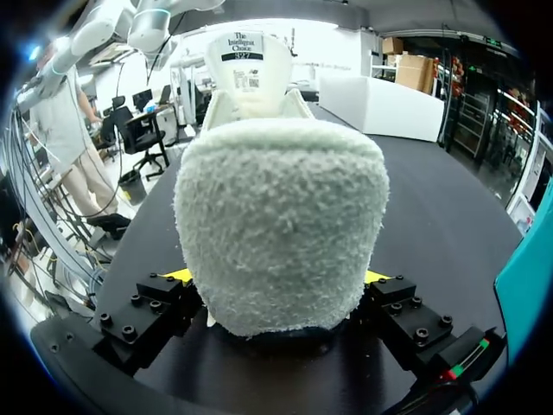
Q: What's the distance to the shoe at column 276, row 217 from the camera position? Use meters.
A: Approx. 0.046 m.
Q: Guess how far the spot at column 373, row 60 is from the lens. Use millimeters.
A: Approx. 3276 mm.
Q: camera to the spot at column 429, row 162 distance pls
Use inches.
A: Approx. 10.9 in.
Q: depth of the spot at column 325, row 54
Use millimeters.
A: Approx. 3175 mm.
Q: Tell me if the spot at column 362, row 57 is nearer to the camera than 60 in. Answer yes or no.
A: No.
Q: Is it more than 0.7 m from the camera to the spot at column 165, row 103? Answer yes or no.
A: Yes.
